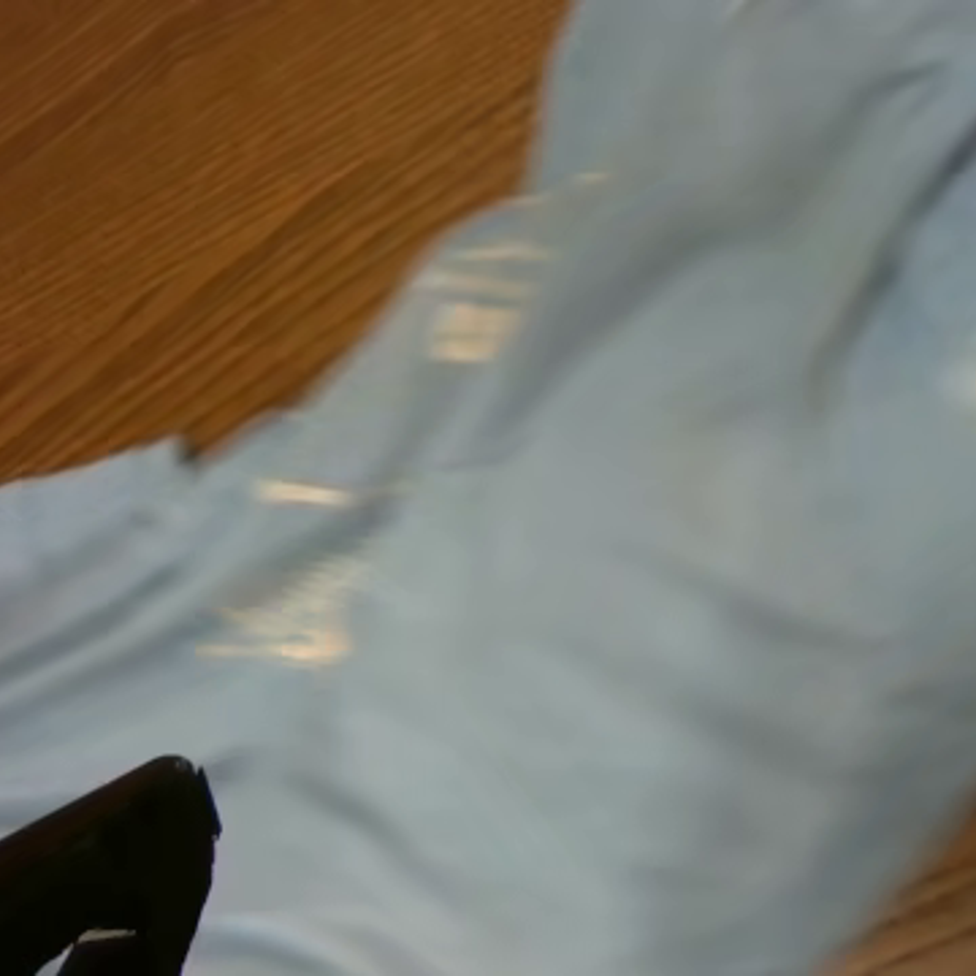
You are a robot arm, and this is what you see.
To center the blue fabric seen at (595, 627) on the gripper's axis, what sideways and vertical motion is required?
left: 1.0 cm; down: 9.0 cm
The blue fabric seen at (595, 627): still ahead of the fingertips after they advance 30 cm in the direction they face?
no
